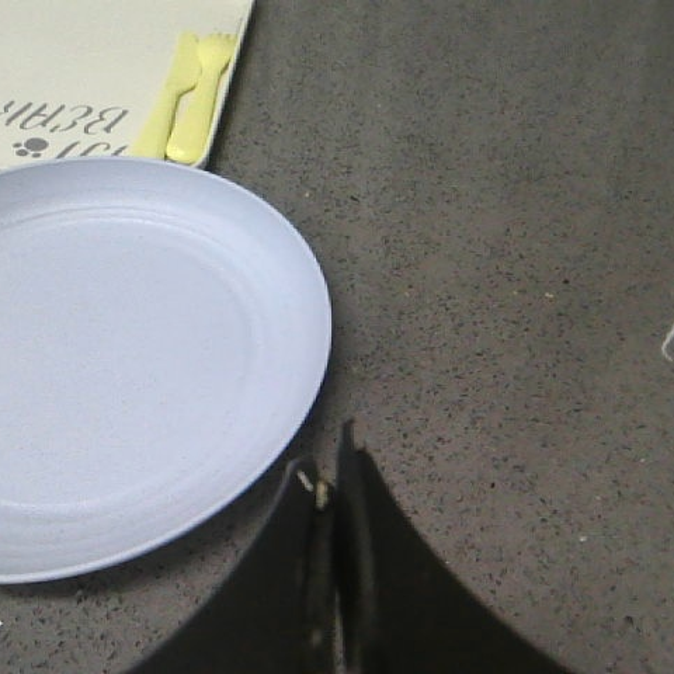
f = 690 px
Q: How far across, left or right, is the plate at pixel (104,329) from the jaws? [m]
A: Left: 0.106m.
Q: Would the hand remain short of the yellow utensil at pixel (186,148) following a 0.6m forward move along its axis? (yes/no)
A: No.
Q: I need to point straight at the yellow utensil at pixel (186,148). How much left/right, how much up/down? [m]
A: Left: 0.084m, up: 0.023m.
